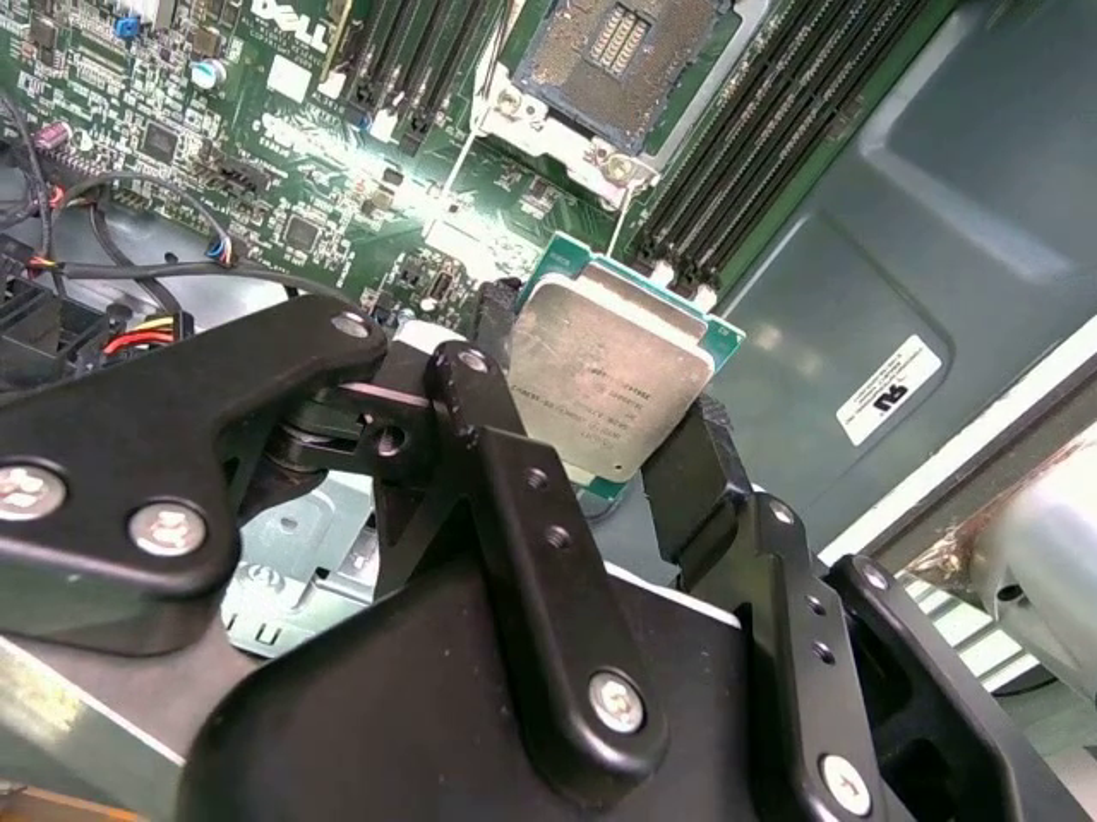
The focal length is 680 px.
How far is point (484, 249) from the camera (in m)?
0.273
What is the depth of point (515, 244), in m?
0.271
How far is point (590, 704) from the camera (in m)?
0.062
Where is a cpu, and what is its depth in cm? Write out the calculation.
Position in the image: (611, 374)
Edges: (513, 327), (680, 419)
Size in the image = √((680 − 513)² + (419 − 327)²) = 191 px
Real size ≈ 4.2 cm
Distance from the camera = focal length × real size ÷ size in the image = 680 × 4.2 ÷ 191 = 15.0 cm
